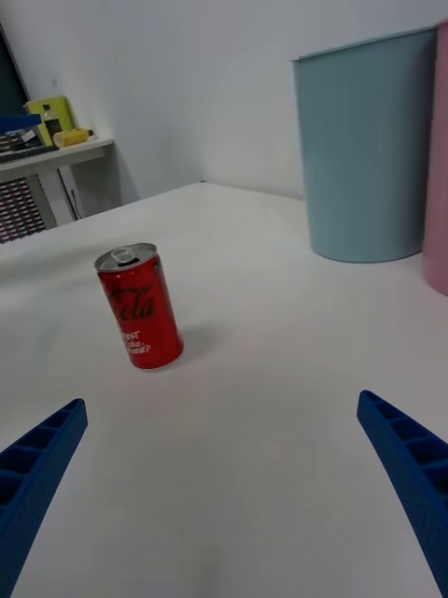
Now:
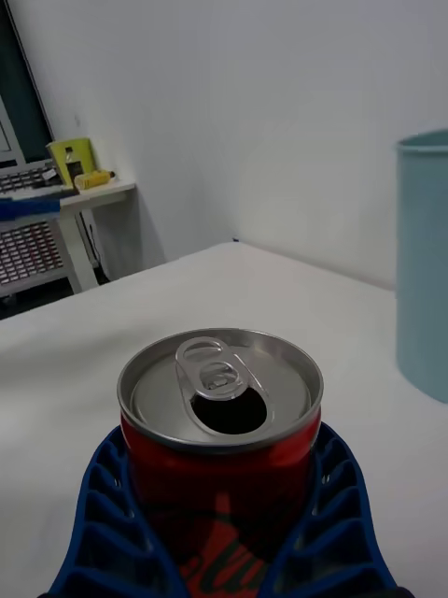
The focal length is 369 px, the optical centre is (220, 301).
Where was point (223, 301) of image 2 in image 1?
[185, 221]
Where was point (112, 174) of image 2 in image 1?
[90, 132]
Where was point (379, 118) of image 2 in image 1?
[306, 54]
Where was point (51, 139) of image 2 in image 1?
[28, 102]
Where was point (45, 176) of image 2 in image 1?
[24, 138]
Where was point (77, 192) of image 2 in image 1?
[55, 149]
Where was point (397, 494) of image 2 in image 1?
[286, 308]
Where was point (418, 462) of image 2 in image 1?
[306, 292]
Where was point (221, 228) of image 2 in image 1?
[191, 173]
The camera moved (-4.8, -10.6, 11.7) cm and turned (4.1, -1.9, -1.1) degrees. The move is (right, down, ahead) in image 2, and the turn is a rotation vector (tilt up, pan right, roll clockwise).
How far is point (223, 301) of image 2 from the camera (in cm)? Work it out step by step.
Match in image 1: (185, 221)
Lens distortion: small
With the camera's turn undone = (185, 221) rotated by (-4.1, 1.9, 1.1) degrees = (199, 248)
Disparity in y = 248 - 301 = -53 px
Pixels from centre = 248 - 301 = -53 px
Depth = (focal length · move down - pixels from centre · move ahead) / disparity = (369 · (-10.6) - (-53) · 11.7) / (-53) = (-3911.4 - (-620.1)) / (-53) = -3291.3 / (-53) = 62.1 cm
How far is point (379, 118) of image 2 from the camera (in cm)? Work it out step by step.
Match in image 1: (306, 54)
Lens distortion: too large to triangulate
Depth ≈ 47.9 cm
